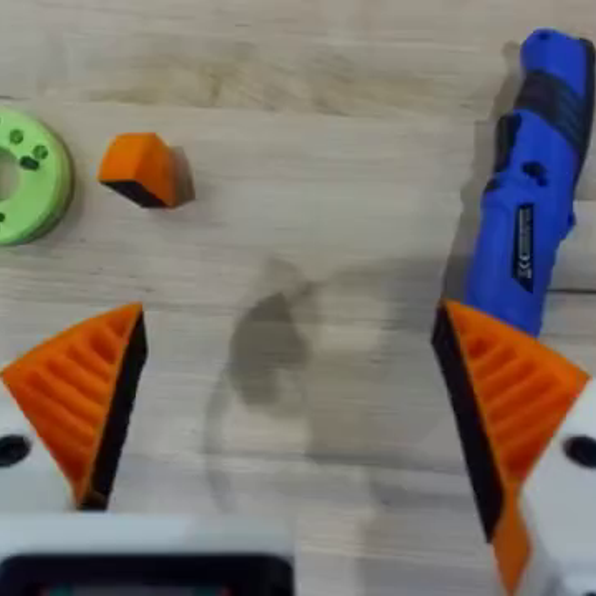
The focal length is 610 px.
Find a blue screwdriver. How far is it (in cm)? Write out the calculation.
Location: (538, 184)
Edge pixels: (493, 170), (575, 191)
Size in the image = sqrt((575 - 493)^2 + (191 - 170)^2) = 85 px
Real size ≈ 4.7 cm
Depth = focal length * real size / size in the image = 610 * 4.7 / 85 = 33.7 cm
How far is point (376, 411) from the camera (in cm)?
39.0
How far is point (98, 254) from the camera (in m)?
0.403
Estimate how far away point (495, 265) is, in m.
0.349
